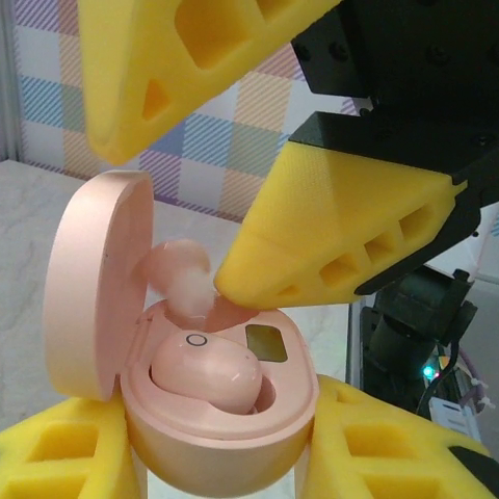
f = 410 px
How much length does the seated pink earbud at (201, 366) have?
I'd say 20 millimeters.
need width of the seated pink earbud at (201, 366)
Around 12 millimeters across.
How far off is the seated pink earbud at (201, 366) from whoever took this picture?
It's roughly 72 millimeters from the lens.
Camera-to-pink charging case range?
That's 63 millimeters.
